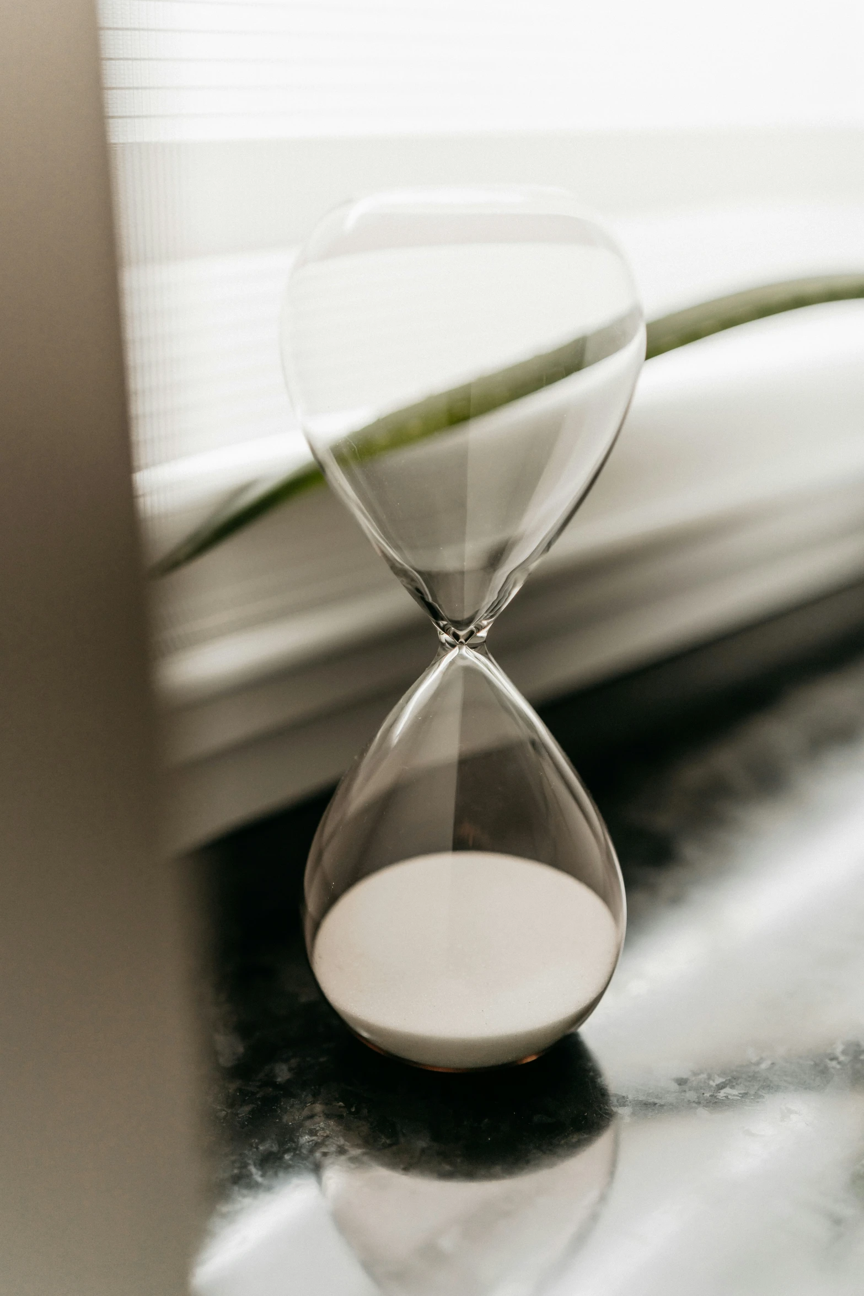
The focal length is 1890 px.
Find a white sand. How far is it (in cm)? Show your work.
Position in the image: (465, 957)
Edges: (312, 964), (618, 946)
Apparent size = √((618 - 312)² + (964 - 946)²) = 307 px
Real size ≈ 5.4 cm
Depth = focal length · real size / apparent size = 1890 · 5.4 / 307 = 33.2 cm
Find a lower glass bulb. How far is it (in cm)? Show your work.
Position in the image: (461, 879)
Edges: (461, 646), (465, 1069)
Apparent size = √((465 - 461)² + (1069 - 646)²) = 423 px
Real size ≈ 7.6 cm
Depth = focal length · real size / apparent size = 1890 · 7.6 / 423 = 34.0 cm
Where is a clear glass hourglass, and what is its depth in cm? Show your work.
Position in the image: (464, 512)
Edges: (464, 194), (464, 1069)
Apparent size = 1069 - 194 = 875 px
Real size ≈ 14.8 cm
Depth = focal length · real size / apparent size = 1890 · 14.8 / 875 = 32.0 cm
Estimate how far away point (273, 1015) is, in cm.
36.6
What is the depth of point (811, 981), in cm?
37.8
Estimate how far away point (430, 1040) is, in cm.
33.2
